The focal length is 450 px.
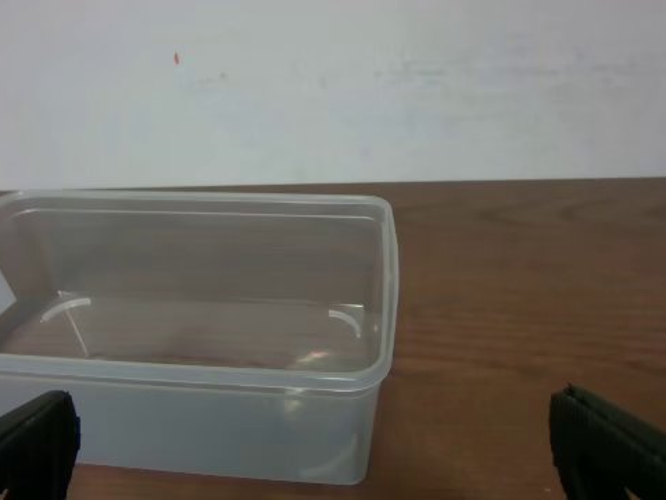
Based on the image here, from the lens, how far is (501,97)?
1.838 feet

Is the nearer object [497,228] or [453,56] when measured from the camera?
[497,228]

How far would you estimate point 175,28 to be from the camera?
0.53 metres

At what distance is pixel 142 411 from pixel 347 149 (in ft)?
1.46

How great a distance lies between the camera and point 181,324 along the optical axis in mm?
372

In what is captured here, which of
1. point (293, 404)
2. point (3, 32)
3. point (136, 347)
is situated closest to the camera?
point (293, 404)

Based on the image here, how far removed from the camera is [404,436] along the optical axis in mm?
279

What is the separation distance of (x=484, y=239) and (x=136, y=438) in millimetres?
374

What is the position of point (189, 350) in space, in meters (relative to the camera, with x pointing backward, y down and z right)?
(-0.345, 0.077, -0.110)

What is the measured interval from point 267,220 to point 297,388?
18.0 centimetres

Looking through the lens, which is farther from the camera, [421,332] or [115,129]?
[115,129]

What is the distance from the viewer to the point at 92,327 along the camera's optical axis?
14.60 inches

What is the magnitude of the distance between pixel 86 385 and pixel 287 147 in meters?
0.44

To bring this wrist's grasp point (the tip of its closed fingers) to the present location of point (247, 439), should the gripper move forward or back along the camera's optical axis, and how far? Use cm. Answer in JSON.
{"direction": "forward", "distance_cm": 14.0}

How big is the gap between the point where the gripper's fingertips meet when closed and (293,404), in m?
0.13

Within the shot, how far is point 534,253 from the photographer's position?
0.46 meters

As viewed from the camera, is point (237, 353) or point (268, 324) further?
point (268, 324)

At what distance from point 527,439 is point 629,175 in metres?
0.49

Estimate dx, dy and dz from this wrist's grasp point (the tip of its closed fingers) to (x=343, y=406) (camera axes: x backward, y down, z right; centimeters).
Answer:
(-11.9, 4.0, 0.6)

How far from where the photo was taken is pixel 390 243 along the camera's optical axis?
308mm

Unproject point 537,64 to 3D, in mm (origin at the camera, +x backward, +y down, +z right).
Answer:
(-539, -223, 246)

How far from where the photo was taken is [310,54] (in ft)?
1.77

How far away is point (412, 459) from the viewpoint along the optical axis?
10.47 inches

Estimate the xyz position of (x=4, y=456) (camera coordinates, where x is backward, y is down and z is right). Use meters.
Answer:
(-0.070, 0.033, -0.052)

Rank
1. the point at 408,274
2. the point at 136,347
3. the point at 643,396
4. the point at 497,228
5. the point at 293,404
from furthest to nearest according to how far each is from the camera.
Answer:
the point at 497,228 → the point at 408,274 → the point at 136,347 → the point at 643,396 → the point at 293,404

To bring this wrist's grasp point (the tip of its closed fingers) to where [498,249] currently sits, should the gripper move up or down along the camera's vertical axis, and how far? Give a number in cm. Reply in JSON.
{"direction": "up", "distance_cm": 3.5}

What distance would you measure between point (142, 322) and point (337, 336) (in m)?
0.16
